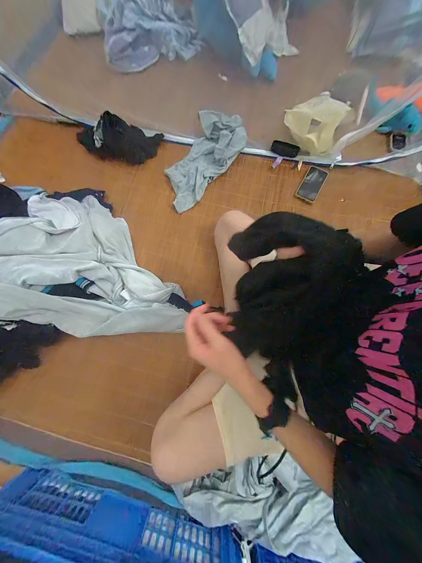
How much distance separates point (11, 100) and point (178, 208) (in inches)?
37.17

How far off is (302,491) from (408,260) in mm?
544

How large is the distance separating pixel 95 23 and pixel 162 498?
6.546ft

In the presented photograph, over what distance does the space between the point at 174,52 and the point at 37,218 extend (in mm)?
946

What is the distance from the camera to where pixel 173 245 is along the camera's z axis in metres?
0.660

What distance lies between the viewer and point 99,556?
333mm

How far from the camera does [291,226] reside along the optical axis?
1.006 ft

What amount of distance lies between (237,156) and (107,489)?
1101 mm

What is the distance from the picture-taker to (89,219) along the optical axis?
59.4cm

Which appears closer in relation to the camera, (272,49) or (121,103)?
(272,49)

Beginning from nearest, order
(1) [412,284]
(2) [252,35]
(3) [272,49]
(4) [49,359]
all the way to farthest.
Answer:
(1) [412,284]
(4) [49,359]
(2) [252,35]
(3) [272,49]

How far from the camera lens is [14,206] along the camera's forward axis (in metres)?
0.625

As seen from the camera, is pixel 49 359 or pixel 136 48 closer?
pixel 49 359

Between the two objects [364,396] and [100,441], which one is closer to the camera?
[364,396]

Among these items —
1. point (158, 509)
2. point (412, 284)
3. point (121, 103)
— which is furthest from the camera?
point (121, 103)

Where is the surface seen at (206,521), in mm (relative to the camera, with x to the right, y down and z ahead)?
(-9, 504, 374)

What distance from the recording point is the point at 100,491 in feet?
1.441

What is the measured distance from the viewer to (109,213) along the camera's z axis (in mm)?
630

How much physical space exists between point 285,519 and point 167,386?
1.255 feet

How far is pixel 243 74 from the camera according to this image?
79.9 cm

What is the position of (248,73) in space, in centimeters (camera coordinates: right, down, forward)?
(16.9, -92.5, 79.4)

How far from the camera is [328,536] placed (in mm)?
399

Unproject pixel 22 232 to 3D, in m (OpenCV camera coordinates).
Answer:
(-0.523, -0.136, 0.495)
